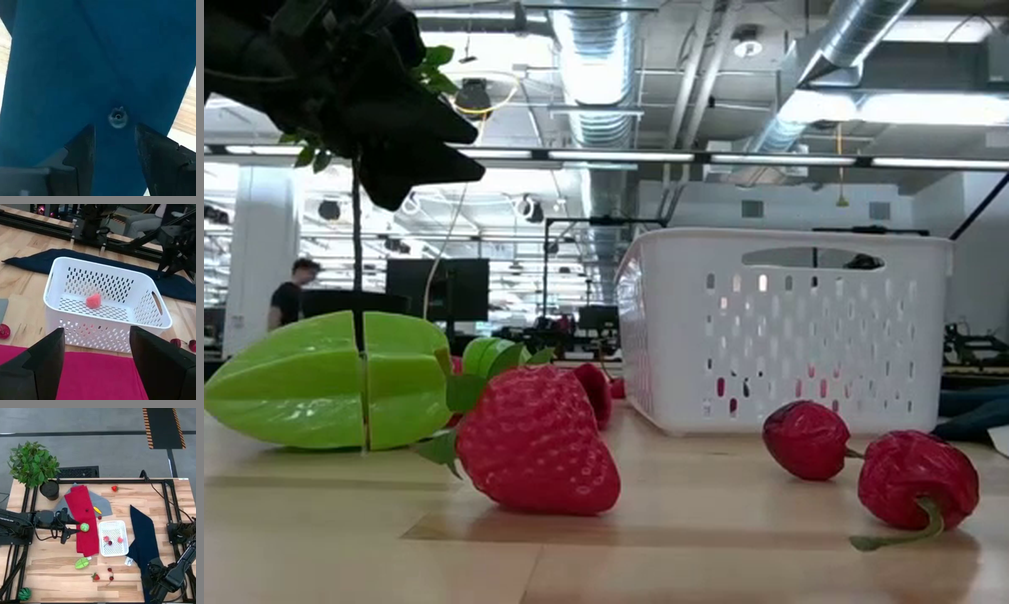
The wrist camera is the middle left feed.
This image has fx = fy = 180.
Operator: Operator question: is the cherry @ (2, 331) on the right of the gripper? (yes/no)
Robot: No.
Operator: how much further does the gripper need to advance to be level with the cherry @ (2, 331)
Robot: Close to 14.6 centimeters.
